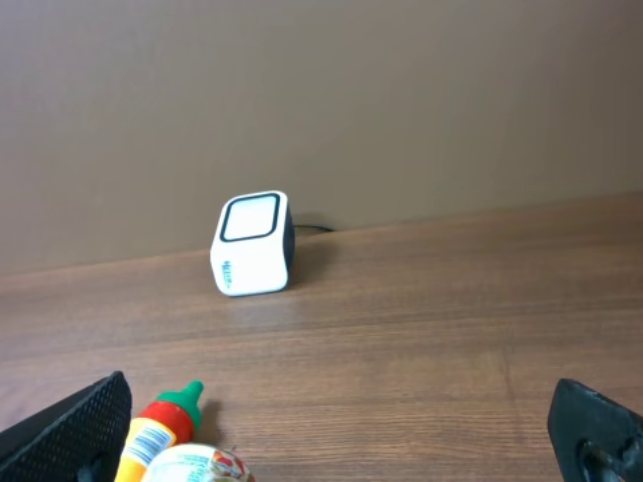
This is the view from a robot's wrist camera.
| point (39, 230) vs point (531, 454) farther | point (39, 230) |
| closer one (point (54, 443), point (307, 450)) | point (54, 443) |
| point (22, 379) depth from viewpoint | 18.4 inches |
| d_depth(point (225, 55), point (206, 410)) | 7.5 inches |
